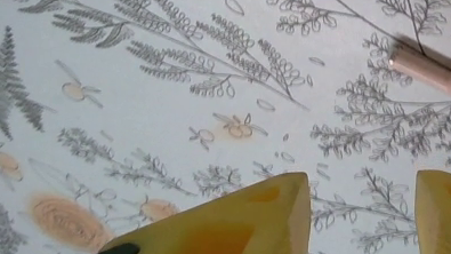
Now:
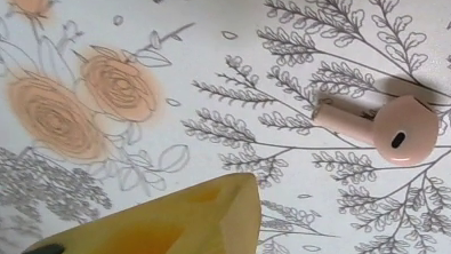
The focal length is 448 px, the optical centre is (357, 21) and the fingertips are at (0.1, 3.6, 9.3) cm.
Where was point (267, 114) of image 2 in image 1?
out of view
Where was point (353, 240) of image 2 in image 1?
[319, 119]
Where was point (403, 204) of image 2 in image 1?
[405, 115]
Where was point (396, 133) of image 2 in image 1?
out of view
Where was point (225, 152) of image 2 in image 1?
out of view
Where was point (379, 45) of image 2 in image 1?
out of view
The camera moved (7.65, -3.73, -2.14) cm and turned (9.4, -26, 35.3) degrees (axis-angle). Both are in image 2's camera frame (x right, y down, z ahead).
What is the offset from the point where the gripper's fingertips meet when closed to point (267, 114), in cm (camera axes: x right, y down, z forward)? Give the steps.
Same point in image 1: out of view, so can't triangulate
Depth by eye ~ 12.9 cm
Right of the camera = (x - centre x) * depth / focal length = (267 - 357) * 12.9 / 448 = -2.6 cm
Down from the camera = (y - centre y) * depth / focal length = (114 - 21) * 12.9 / 448 = 2.7 cm
From the fingertips = (right, down, depth) - fingertips = (-2.6, 2.7, 12.9) - (0.1, 3.6, 9.3) = (-2.7, -0.9, 3.6) cm
Between the fingers? no
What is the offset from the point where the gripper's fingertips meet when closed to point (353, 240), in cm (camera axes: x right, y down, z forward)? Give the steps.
Same point in image 1: (319, 119)
Lens distortion: small
Without the rotation = (319, 119) rotated by (-9.4, 26, -35.3) degrees = (623, 147)
Disparity in x = 623 - 353 = 270 px
Pixels from centre = 623 - 357 = 266 px
Depth = (focal length * move right - pixels from centre * move ahead) / disparity = (448 * 7.65 - 266 * (-2.14)) / 270 = (3427.2 - (-569.24)) / 270 = 3996.44 / 270 = 14.8 cm
Right of the camera = (x - centre x) * depth / focal length = (353 - 357) * 14.8 / 448 = -0.1 cm
Down from the camera = (y - centre y) * depth / focal length = (240 - 21) * 14.8 / 448 = 7.2 cm
From the fingertips = (right, down, depth) - fingertips = (-0.1, 7.2, 14.8) - (0.1, 3.6, 9.3) = (-0.2, 3.6, 5.5) cm
Between the fingers? no
